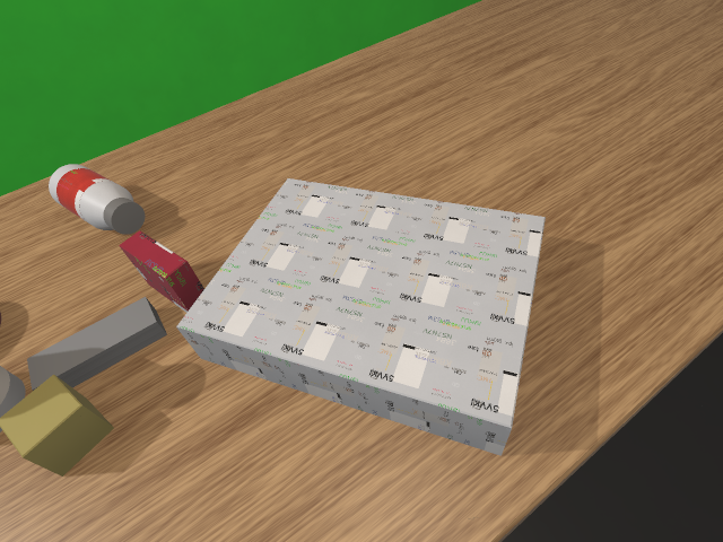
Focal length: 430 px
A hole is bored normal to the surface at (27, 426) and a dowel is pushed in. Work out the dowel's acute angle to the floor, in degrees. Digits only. 90
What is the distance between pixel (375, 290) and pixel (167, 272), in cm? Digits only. 14.3
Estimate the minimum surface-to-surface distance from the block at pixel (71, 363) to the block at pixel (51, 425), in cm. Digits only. 1.5
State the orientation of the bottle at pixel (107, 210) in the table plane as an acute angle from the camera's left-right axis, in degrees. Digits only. 36
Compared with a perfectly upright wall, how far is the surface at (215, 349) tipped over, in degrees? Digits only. 0
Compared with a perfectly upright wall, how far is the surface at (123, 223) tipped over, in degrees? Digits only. 0
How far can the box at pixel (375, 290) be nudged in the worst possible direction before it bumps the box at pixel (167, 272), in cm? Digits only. 2.2
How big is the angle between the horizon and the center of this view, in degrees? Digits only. 48
